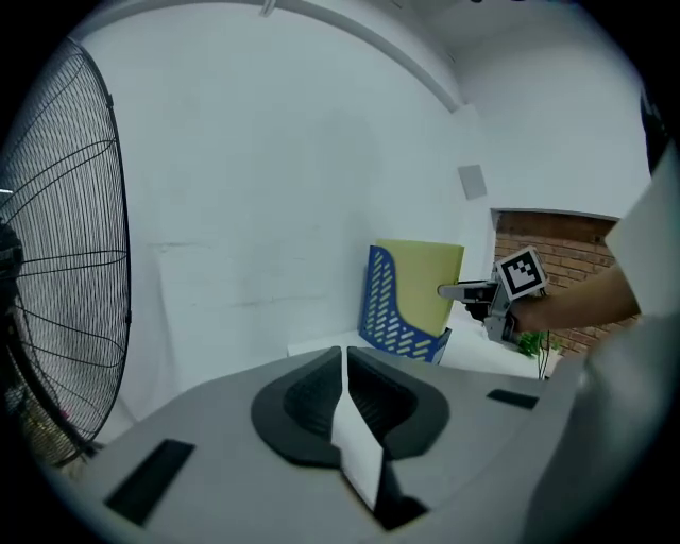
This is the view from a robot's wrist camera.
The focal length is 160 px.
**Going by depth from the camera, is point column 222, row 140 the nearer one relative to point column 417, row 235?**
Yes.

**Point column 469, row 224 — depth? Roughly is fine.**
0.84 metres.

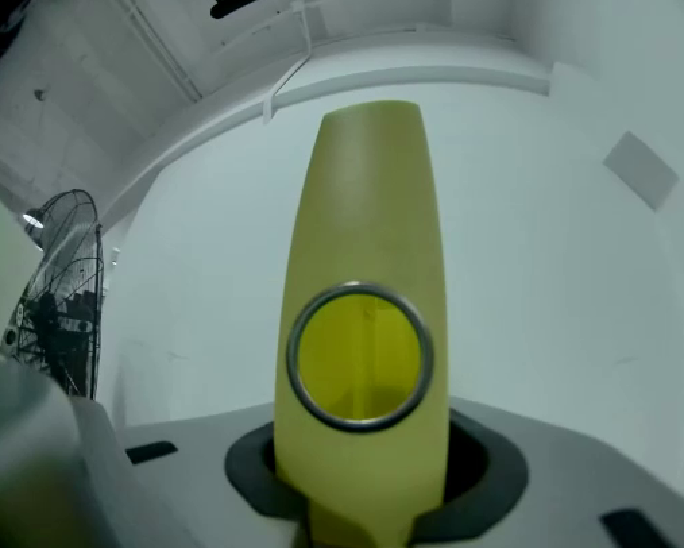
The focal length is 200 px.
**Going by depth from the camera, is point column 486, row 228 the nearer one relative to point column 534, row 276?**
No.

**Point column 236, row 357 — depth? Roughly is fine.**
0.39 metres.

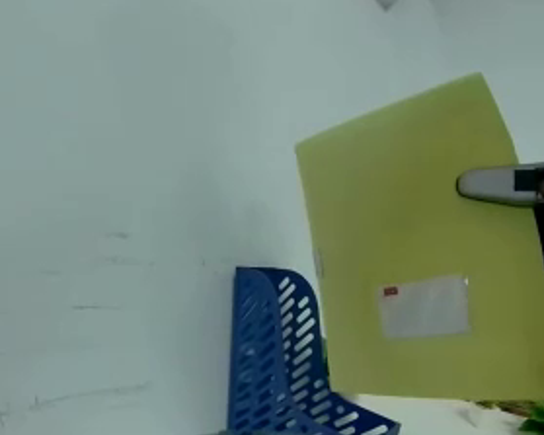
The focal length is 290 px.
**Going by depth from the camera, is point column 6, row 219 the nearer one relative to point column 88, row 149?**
Yes.

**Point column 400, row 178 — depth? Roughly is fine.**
0.31 metres.

